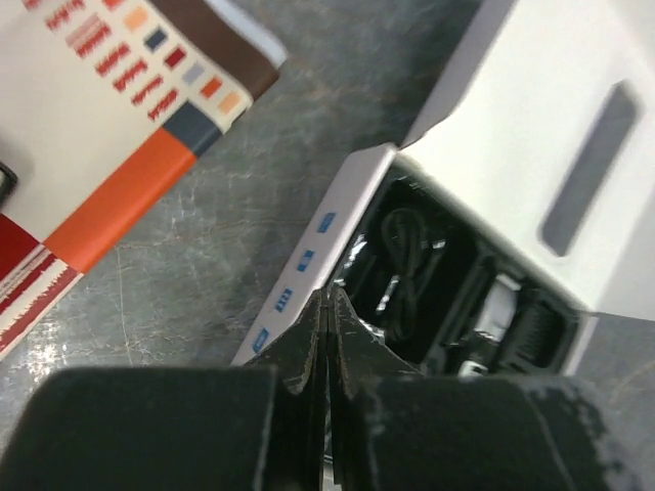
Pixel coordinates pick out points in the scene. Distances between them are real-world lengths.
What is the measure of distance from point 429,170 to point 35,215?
23.4 cm

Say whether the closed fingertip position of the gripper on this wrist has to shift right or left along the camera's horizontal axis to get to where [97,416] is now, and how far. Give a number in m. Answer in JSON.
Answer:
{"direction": "left", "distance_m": 0.018}

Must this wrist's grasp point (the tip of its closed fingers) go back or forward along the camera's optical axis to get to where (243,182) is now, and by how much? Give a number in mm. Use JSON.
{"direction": "forward", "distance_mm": 124}

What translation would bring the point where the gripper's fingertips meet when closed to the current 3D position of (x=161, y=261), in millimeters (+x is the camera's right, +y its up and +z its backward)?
(-109, 9, -108)

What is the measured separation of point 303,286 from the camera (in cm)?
24.6

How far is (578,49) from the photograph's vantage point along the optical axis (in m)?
0.304

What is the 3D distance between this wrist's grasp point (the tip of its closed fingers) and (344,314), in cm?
3.0

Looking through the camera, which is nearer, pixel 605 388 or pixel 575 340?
pixel 575 340

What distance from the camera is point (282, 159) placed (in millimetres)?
283

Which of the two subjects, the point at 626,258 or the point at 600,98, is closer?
the point at 600,98

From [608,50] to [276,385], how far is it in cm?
39.8

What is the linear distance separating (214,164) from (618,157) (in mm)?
339

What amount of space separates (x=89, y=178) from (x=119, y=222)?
0.029 metres

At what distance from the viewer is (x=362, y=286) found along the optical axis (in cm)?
30.6

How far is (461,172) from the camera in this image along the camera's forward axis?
276mm

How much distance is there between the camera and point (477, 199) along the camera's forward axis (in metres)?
0.286

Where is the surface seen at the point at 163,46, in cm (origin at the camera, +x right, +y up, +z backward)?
(-10.1, 11.9, -23.6)

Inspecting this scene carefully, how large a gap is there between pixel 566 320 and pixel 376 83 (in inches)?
10.58

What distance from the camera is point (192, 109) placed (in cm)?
24.2

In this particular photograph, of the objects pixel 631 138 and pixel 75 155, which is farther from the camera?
pixel 631 138

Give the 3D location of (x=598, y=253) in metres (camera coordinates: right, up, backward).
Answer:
(0.237, -0.005, -0.355)

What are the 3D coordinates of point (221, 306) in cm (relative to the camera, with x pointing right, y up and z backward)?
(-7.7, -4.1, -27.7)

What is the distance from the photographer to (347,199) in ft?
0.850

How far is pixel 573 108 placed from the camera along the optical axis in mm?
312

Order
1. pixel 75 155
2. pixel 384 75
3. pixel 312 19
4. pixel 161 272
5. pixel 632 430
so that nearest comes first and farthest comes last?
1. pixel 75 155
2. pixel 161 272
3. pixel 312 19
4. pixel 384 75
5. pixel 632 430

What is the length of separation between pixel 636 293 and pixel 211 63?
390 mm

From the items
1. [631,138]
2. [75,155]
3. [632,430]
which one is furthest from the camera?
[632,430]
